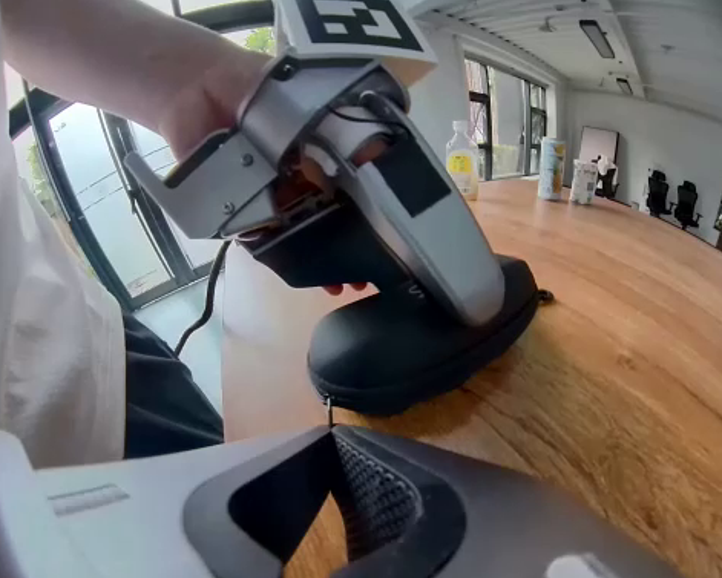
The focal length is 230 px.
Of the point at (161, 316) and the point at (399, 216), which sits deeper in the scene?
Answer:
the point at (161, 316)
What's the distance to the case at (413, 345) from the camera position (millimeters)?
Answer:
121 mm
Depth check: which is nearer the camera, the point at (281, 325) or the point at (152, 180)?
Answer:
the point at (152, 180)
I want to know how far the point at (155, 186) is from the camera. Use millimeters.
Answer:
92 mm
